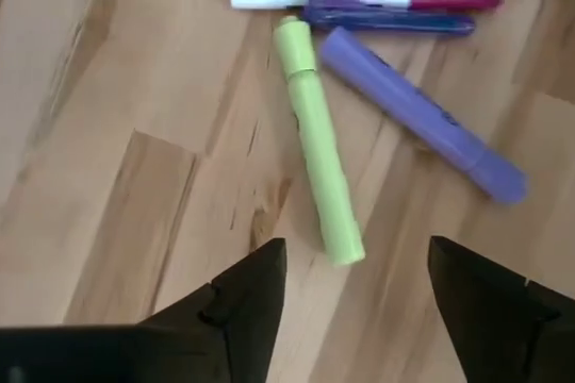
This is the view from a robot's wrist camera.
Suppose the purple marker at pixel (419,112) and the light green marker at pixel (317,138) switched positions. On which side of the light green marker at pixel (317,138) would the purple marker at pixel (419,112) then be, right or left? left
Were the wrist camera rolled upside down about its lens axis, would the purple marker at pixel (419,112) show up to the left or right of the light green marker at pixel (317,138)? left
